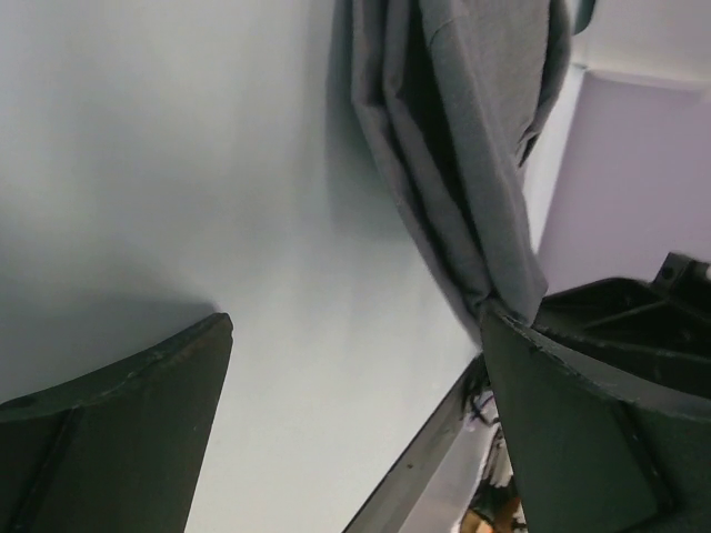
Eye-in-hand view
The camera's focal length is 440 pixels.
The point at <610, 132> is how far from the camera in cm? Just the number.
72.5
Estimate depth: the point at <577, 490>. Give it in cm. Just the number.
8.5
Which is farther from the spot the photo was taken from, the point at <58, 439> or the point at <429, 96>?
point at <429, 96>
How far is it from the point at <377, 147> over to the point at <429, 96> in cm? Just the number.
2.7
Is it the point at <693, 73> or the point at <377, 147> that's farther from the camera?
point at <693, 73>
